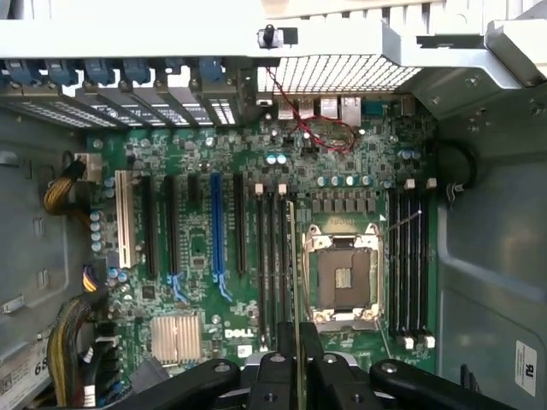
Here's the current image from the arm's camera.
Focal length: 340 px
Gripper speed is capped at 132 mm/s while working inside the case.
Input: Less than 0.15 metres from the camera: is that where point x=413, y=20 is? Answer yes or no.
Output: No.
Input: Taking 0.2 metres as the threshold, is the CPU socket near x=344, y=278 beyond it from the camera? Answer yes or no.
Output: Yes.
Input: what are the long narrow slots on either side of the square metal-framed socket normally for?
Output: They hold memory modules (RAM).
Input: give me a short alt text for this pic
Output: Green motherboard inside an open computer case
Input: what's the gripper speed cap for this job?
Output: The gripper speed is capped at 132 mm/s.
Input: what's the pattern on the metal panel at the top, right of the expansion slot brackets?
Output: It's a perforated grid of small vent holes.
